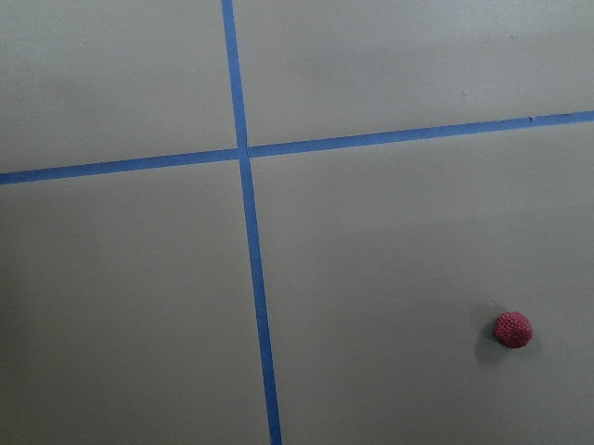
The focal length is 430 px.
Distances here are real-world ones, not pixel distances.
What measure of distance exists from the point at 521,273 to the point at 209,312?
0.28 meters

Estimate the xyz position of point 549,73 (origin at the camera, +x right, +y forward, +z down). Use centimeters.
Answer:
(23.2, 39.5, -13.9)

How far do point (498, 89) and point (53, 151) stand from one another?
0.40 m

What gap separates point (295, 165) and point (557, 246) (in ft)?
0.81

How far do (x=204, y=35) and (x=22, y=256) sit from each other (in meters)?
0.25

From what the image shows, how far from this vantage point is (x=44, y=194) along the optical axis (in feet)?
1.23

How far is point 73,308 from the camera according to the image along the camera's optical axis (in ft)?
1.22

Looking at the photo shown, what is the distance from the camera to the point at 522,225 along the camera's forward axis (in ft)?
1.27

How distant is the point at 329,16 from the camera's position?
0.39m

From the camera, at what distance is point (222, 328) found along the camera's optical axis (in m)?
0.37

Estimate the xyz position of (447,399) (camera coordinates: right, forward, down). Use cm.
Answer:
(13.1, 37.7, 15.2)

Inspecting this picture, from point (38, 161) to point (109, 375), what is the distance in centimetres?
19.6

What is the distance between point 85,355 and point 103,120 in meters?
0.20

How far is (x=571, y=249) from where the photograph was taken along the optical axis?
38.7 cm

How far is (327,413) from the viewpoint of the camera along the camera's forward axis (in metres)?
0.37

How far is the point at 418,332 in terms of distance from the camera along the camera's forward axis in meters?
0.38

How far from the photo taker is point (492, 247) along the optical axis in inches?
15.16

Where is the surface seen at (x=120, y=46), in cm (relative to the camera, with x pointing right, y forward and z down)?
(-15.8, 38.4, -15.9)
